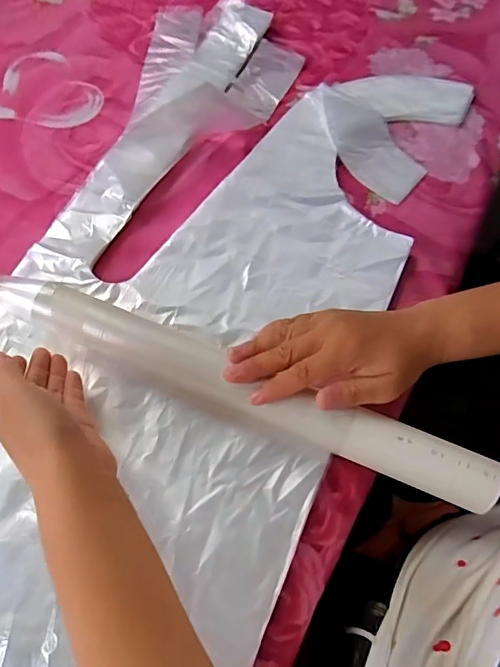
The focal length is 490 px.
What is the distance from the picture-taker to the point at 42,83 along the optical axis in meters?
0.551

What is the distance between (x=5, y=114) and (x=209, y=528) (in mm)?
473

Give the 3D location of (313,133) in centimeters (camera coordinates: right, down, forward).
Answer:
(6.2, -20.1, 53.8)

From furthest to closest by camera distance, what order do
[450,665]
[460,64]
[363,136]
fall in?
[460,64] > [363,136] > [450,665]

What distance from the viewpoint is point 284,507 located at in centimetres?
33.6

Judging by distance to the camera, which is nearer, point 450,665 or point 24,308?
point 450,665

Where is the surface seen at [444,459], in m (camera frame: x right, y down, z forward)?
(0.131, 0.087, 0.334)

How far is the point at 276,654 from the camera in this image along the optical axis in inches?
11.68

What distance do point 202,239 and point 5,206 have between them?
0.626ft

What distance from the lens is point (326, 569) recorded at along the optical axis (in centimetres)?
33.2

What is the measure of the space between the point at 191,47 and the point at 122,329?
0.379 m

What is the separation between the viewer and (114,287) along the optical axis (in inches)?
16.38

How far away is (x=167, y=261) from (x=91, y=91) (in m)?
0.246

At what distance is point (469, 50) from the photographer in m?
0.643

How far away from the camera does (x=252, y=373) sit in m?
0.338

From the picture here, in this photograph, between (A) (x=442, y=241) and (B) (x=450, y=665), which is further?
(A) (x=442, y=241)

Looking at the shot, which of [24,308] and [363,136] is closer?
[24,308]

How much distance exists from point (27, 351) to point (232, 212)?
0.226 m

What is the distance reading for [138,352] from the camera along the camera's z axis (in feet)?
1.196

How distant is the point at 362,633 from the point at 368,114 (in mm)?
497

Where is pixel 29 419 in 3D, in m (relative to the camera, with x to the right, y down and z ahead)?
(-0.120, 0.047, 0.251)

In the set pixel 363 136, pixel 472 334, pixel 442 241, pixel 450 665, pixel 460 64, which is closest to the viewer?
pixel 450 665

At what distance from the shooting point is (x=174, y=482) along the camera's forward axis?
0.339 meters
